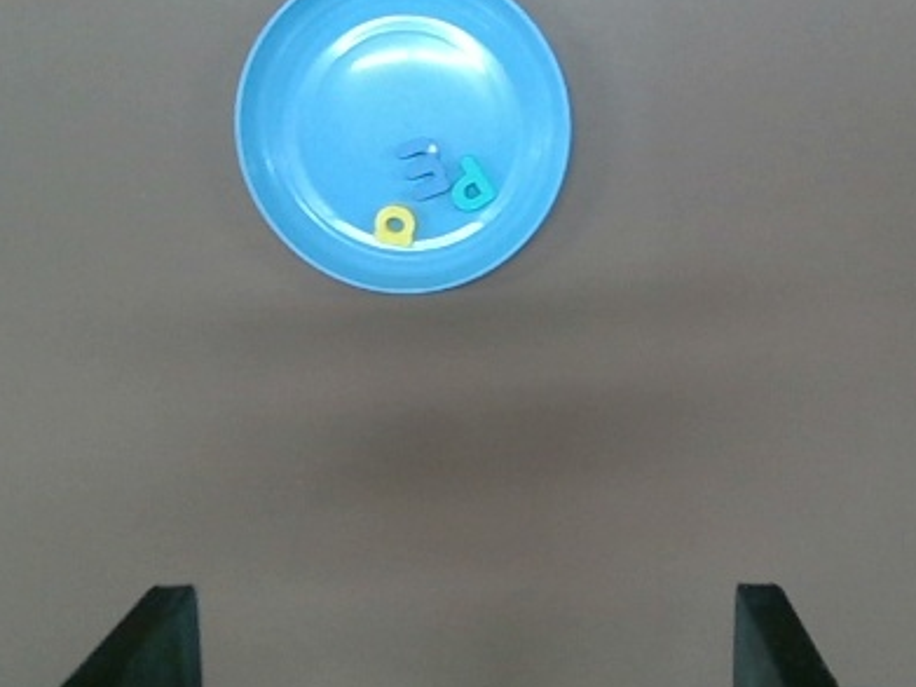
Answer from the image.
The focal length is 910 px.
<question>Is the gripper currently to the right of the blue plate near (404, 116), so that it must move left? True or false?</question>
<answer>True</answer>
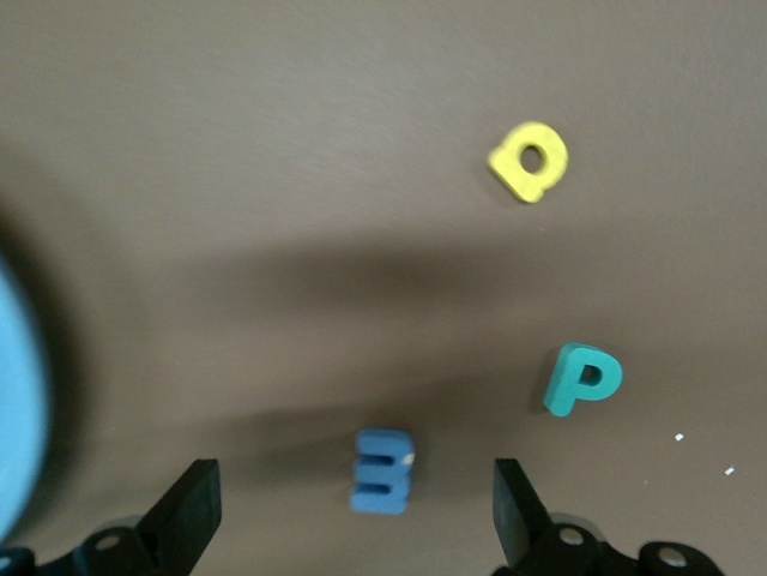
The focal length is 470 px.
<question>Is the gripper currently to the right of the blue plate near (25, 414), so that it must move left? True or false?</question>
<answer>True</answer>
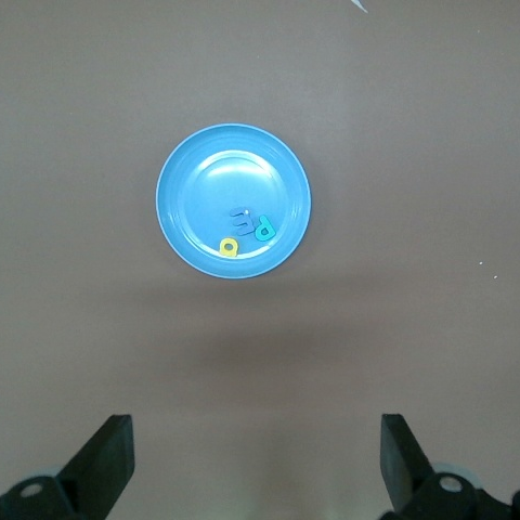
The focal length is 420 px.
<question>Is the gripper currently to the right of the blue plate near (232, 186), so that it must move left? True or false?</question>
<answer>True</answer>
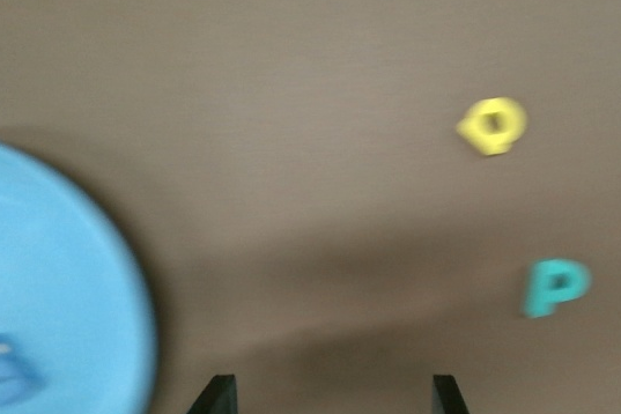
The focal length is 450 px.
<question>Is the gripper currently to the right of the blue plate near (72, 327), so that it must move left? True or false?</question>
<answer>True</answer>
